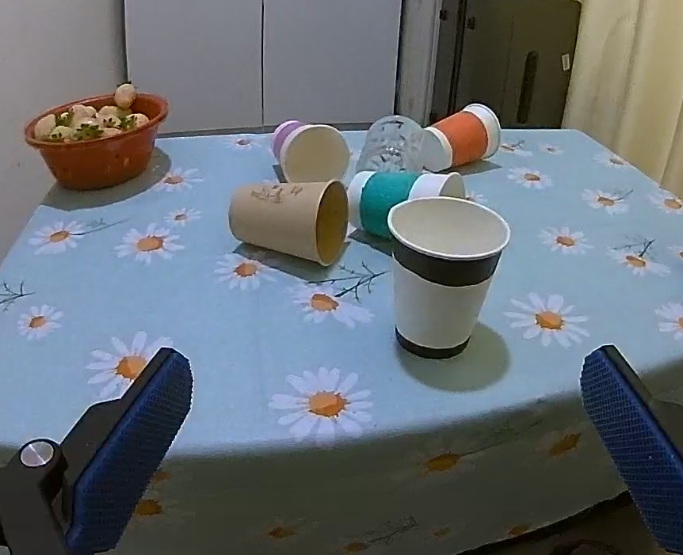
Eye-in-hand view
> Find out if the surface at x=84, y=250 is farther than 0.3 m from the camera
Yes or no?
Yes
